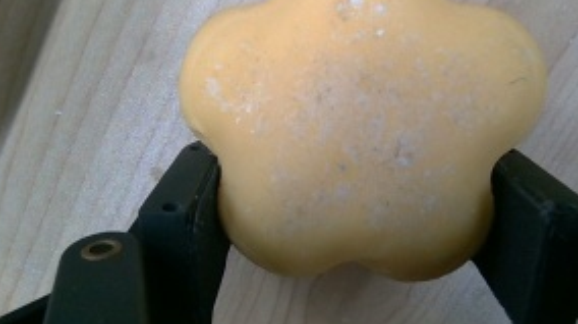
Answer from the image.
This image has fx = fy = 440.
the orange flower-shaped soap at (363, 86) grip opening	5.6 cm.
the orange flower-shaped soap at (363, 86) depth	6.4 cm.
